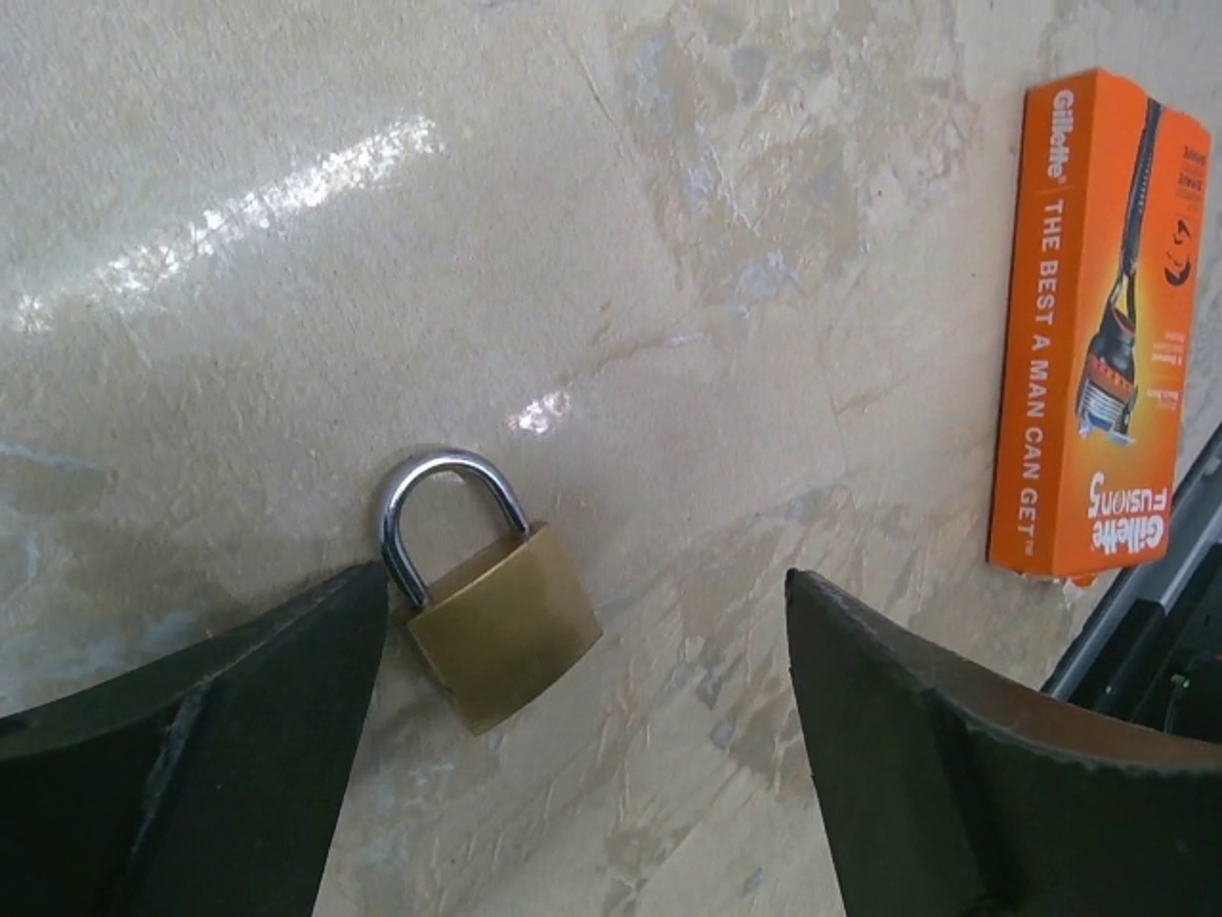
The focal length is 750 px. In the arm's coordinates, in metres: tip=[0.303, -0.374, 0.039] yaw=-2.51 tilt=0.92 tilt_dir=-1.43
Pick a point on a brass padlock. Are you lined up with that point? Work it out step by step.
Brass padlock: at (506, 621)
Spot straight below the gripper: (547, 573)
Gap right in the picture ~ -0.009 m
Gap up in the picture ~ -0.009 m
Picture right, in the arm's axes = (cos(yaw), sin(yaw)) = (cos(-2.51), sin(-2.51)) = (-0.807, -0.590)
Picture up, in the arm's axes = (-sin(yaw), cos(yaw)) = (0.590, -0.807)
Move = gap right * picture right + gap up * picture up = -0.009 * (-0.807, -0.590) + (-0.009) * (0.590, -0.807) = (0.002, 0.013) m
Goal = tip + move = (0.303, -0.374) + (0.002, 0.013) = (0.305, -0.361) m
Distance to move = sqrt(0.002**2 + 0.013**2) = 0.013 m
Lined up (within 0.02 m)? 0.013 < 0.02, so yes
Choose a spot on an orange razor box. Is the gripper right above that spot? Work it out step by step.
Orange razor box: at (1114, 172)
Spot straight below the gripper: (547, 573)
Gap right in the picture ~ 0.216 m
Gap up in the picture ~ 0.121 m
Picture right, in the arm's axes = (cos(yaw), sin(yaw)) = (cos(-2.51), sin(-2.51)) = (-0.807, -0.590)
Picture up, in the arm's axes = (-sin(yaw), cos(yaw)) = (0.590, -0.807)
Move = gap right * picture right + gap up * picture up = 0.216 * (-0.807, -0.590) + 0.121 * (0.590, -0.807) = (-0.103, -0.225) m
Goal = tip + move = (0.303, -0.374) + (-0.103, -0.225) = (0.200, -0.599) m
Distance to move = sqrt((-0.103)**2 + (-0.225)**2) = 0.247 m
Lined up (within 0.02 m)? 0.247 >= 0.02, so no
